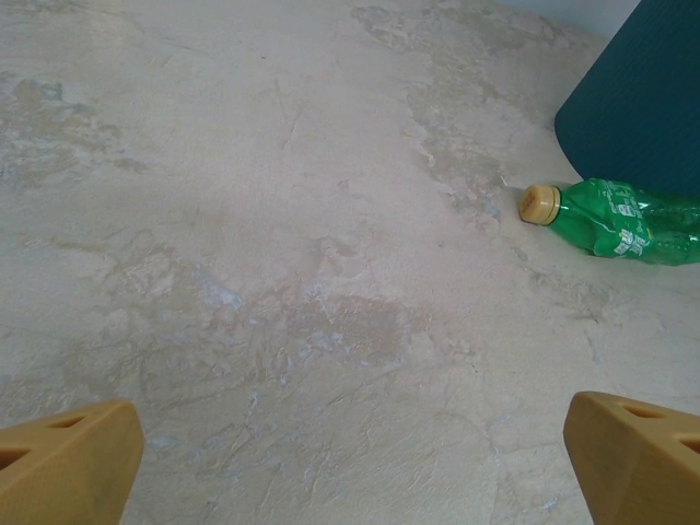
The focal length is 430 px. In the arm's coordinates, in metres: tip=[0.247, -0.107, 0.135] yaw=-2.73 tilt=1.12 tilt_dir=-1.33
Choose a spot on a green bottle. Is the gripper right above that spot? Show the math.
Green bottle: pixel (610, 219)
Spot straight below the gripper: (259, 491)
Offset right in the image ≈ 0.241 m
Offset up in the image ≈ 0.193 m
Image right, in the arm's axes = (cos(yaw), sin(yaw)) = (cos(-2.73), sin(-2.73)) = (-0.916, -0.400)
Image up, in the arm's axes = (-sin(yaw), cos(yaw)) = (0.400, -0.916)
Move = offset right × image right + offset up × image up = 0.241 × (-0.916, -0.400) + 0.193 × (0.400, -0.916) = (-0.144, -0.273) m
Goal = tip + move = (0.247, -0.107) + (-0.144, -0.273) = (0.103, -0.380) m
Length of the move = √((-0.144)² + (-0.273)²) = 0.309 m
Lined up (within 0.02 m)? 0.309 ≥ 0.02, so no
